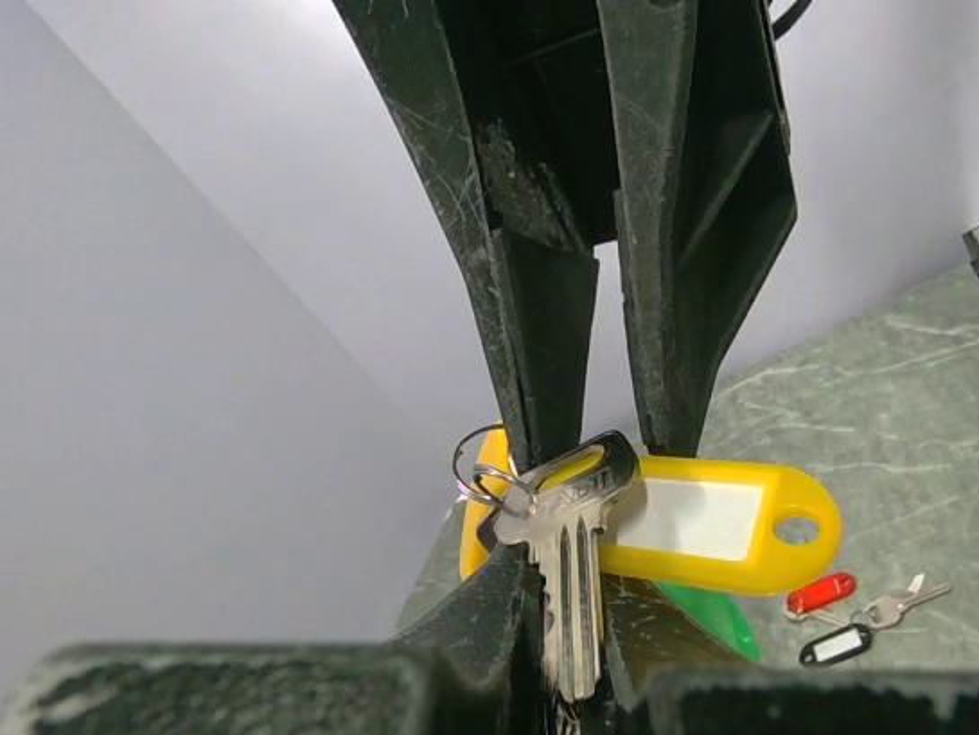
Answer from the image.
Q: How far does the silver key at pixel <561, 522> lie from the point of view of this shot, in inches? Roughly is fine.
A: Depth: 4 in.
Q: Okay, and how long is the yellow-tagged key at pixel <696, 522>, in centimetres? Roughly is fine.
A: It comes to about 3 cm.
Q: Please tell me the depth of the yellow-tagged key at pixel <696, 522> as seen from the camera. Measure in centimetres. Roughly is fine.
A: Roughly 10 cm from the viewpoint.
